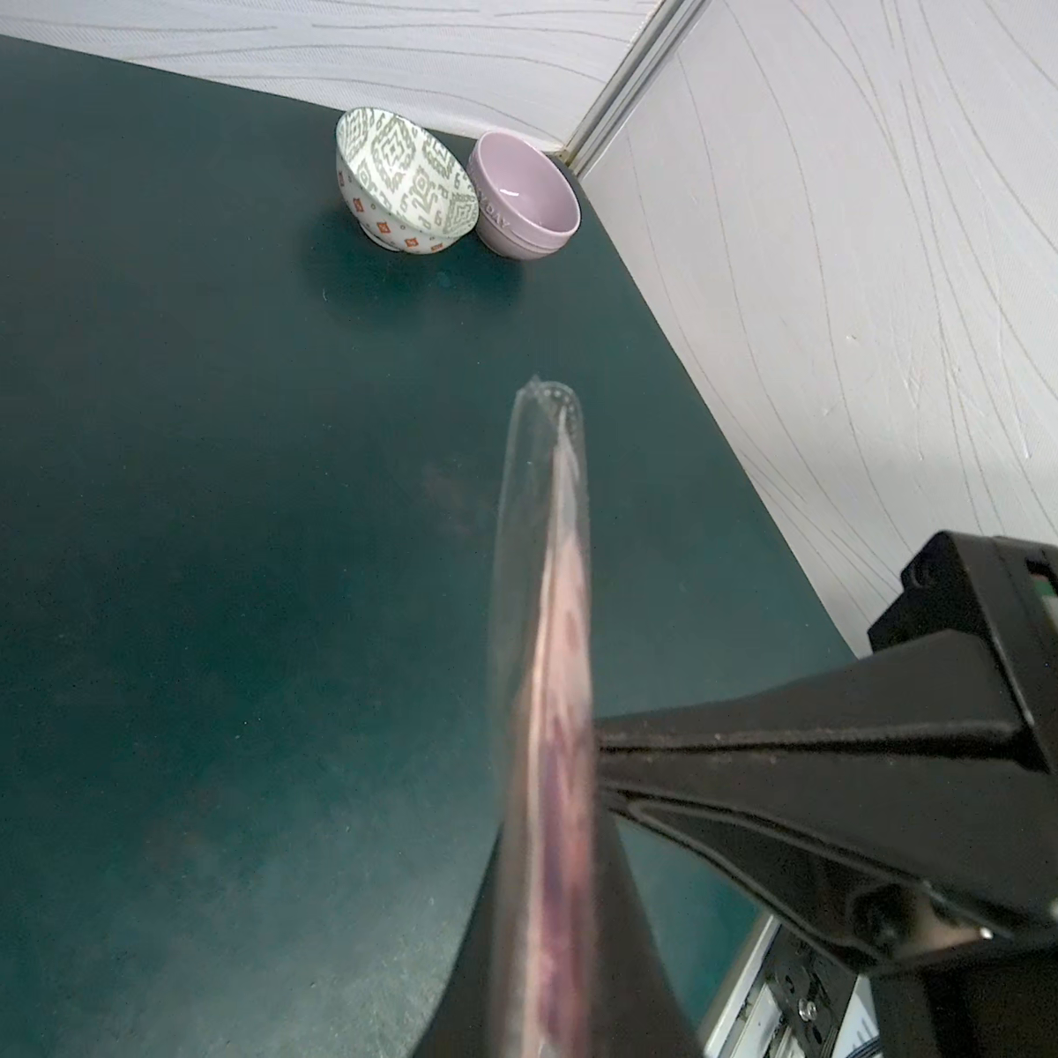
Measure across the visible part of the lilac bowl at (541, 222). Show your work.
Real size ≈ 11.5 cm
Edge pixels: (514, 135), (533, 258)
Size in pixels = √((533 − 514)² + (258 − 135)²) = 124 px
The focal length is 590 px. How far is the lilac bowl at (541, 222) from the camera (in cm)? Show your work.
Distance = focal length × real size ÷ size in pixels = 590 × 11.5 ÷ 124 = 54.7 cm
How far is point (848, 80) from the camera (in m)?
0.58
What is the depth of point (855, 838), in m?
0.09
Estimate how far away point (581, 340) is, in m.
0.60
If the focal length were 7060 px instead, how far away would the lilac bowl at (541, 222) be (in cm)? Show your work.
Distance = focal length × real size ÷ size in pixels = 7060 × 11.5 ÷ 124 = 654.8 cm
